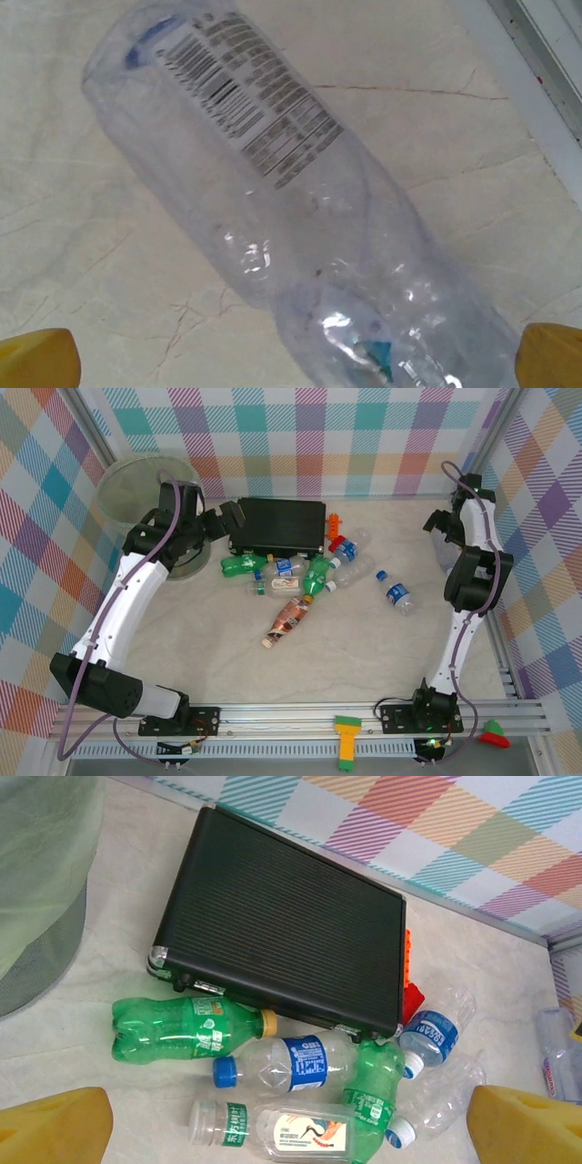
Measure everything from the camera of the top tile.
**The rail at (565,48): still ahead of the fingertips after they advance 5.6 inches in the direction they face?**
no

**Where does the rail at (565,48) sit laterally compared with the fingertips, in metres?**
right by 0.089 metres

